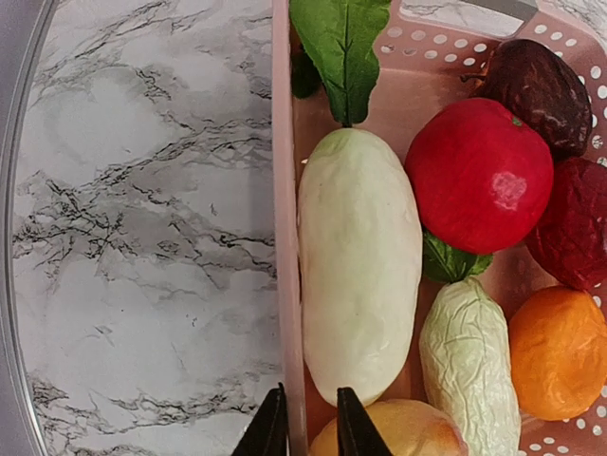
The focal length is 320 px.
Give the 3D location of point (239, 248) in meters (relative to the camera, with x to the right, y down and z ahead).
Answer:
(-0.040, 0.008, 0.181)

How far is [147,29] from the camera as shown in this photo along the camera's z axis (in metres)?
0.19

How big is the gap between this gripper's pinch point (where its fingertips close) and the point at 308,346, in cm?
3.6

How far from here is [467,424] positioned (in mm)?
122

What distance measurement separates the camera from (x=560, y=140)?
129 mm

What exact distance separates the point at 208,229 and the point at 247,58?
0.12 metres

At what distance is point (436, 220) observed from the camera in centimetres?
13.7

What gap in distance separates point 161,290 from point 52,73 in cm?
21.2

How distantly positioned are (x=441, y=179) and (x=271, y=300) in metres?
0.11

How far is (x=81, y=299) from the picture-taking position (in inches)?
6.79

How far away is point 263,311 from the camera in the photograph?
0.18m

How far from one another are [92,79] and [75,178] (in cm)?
8.0

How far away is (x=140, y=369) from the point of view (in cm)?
17.1

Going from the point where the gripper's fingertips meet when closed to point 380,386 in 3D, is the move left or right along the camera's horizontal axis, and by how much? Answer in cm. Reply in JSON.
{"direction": "right", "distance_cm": 2.8}

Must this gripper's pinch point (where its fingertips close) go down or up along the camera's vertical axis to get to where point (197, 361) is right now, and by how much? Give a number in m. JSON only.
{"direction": "down", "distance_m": 0.023}

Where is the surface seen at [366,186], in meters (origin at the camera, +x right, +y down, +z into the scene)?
(0.023, -0.019, 0.126)

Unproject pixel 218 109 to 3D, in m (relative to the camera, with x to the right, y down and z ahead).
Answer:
(-0.058, -0.079, 0.188)

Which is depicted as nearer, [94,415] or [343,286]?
[343,286]

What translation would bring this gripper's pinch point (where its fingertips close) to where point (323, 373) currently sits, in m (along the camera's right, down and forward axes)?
(0.005, 0.004, 0.030)

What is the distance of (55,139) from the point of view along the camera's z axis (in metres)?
0.18

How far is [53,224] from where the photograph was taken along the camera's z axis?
176 millimetres

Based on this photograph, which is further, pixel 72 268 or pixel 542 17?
pixel 72 268

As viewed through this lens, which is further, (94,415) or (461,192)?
(94,415)

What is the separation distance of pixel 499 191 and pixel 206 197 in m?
0.15

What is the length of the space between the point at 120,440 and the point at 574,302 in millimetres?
295
